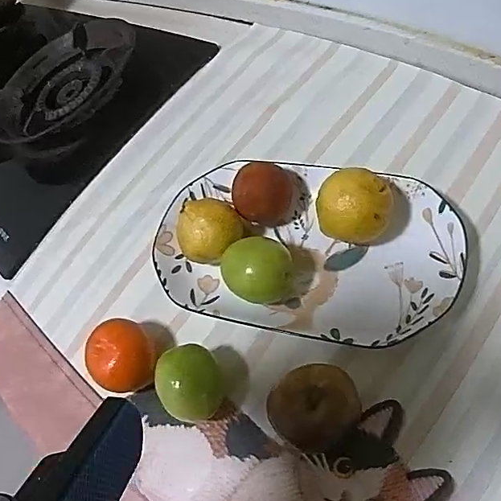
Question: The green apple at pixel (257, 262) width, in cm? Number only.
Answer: 5.7

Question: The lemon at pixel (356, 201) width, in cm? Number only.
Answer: 5.9

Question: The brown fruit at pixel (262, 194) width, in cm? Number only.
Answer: 5.4

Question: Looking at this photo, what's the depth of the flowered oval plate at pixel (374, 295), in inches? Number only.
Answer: 15.8

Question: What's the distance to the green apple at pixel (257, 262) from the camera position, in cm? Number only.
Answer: 38.1

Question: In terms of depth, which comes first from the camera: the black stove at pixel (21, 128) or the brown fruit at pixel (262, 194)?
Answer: brown fruit

